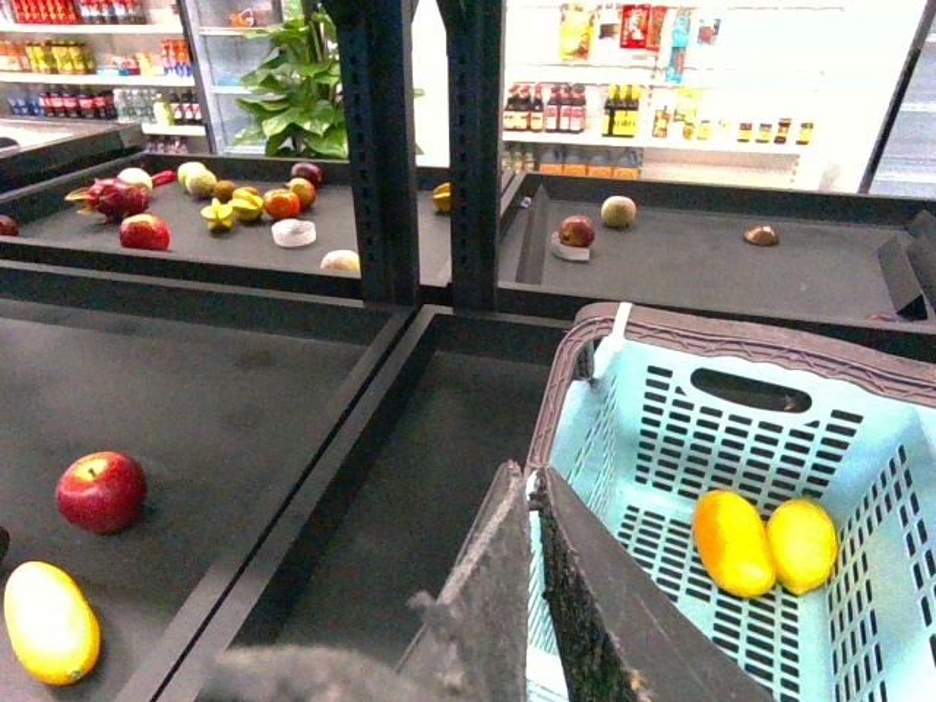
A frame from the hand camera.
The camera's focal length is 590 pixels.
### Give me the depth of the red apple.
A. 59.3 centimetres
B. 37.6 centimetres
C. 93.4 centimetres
A

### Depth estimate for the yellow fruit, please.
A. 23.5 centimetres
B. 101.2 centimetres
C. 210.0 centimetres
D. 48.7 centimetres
D

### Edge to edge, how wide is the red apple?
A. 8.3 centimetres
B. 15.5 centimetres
A

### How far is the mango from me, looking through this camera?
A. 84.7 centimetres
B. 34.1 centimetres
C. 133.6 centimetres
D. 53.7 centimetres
D

